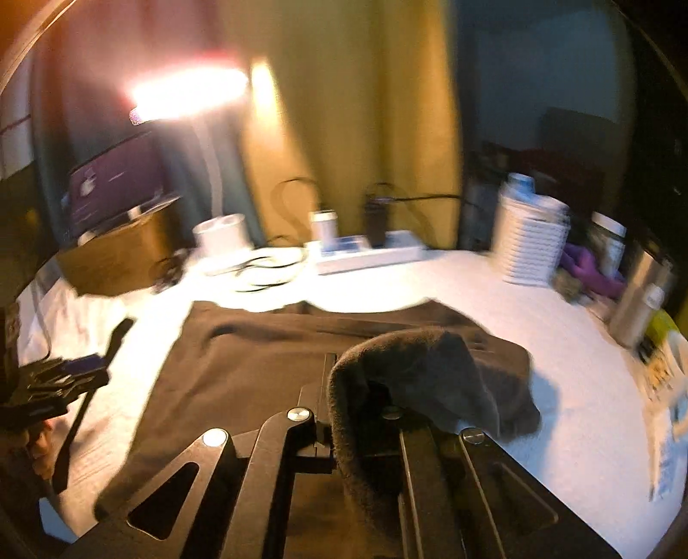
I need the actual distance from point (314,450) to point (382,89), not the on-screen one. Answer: 42.4 cm
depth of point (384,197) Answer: 39.3 cm
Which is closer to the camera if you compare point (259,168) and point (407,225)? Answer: point (259,168)
